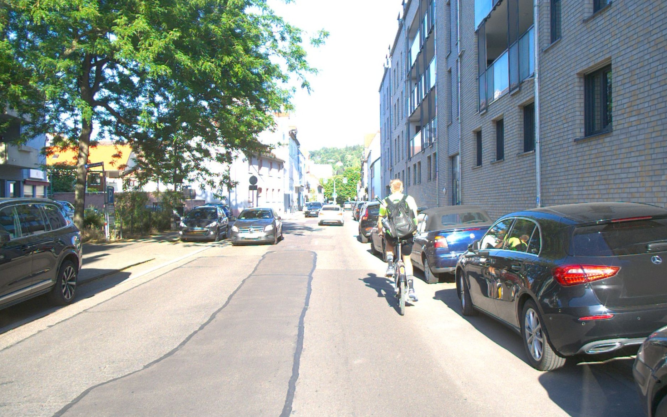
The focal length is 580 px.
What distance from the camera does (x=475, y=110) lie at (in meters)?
20.1

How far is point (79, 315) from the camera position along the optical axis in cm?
915

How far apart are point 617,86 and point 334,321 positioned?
21.0ft

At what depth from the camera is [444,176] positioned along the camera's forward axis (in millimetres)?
26373

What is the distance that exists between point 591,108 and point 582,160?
3.38 ft

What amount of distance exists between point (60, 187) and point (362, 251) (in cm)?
4595

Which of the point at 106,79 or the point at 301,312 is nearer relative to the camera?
the point at 301,312

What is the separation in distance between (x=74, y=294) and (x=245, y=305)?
3374 mm

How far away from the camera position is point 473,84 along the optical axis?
20.4m

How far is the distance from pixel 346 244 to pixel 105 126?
43.5 ft

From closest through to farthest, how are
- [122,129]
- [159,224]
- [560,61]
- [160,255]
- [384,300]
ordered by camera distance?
[384,300] → [560,61] → [160,255] → [122,129] → [159,224]

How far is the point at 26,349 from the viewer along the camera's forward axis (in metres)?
7.01

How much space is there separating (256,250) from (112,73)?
15630 millimetres

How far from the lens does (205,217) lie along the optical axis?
84.7 ft

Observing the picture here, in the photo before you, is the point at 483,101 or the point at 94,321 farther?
the point at 483,101

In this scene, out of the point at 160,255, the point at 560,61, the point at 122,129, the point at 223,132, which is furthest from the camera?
the point at 122,129

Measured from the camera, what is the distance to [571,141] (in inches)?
468

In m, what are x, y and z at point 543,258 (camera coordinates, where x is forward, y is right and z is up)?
(5.46, 1.99, -0.45)

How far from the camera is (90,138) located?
81.1 feet

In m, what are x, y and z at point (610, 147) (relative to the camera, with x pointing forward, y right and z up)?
(10.30, 4.95, 1.04)

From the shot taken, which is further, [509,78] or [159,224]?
[159,224]

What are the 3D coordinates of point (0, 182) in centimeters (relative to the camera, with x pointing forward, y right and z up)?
(3528, -2029, 150)

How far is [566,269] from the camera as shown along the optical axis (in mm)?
4984
